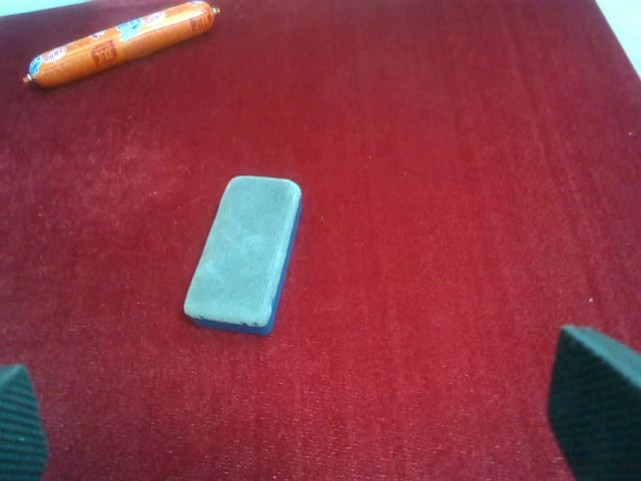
Input: Not the pixel distance, the real one: how far is the flat grey felt eraser at (243,253) from the point at (380,175)?
Output: Approx. 0.127m.
Input: Could you estimate how far the flat grey felt eraser at (243,253) is from the camera?
Output: Approx. 0.400m.
Input: The point at (384,371) or the point at (403,126), farther from camera?
Output: The point at (403,126).
